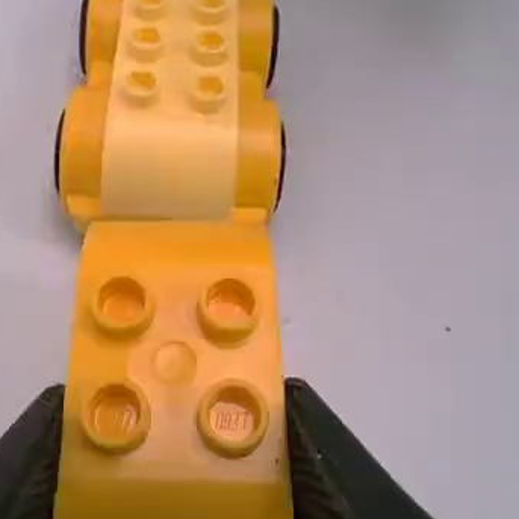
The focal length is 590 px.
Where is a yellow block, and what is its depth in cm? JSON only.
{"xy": [176, 454], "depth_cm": 8.0}
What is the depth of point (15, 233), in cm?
16.6
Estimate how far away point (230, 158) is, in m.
0.14
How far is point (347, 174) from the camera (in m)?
0.18
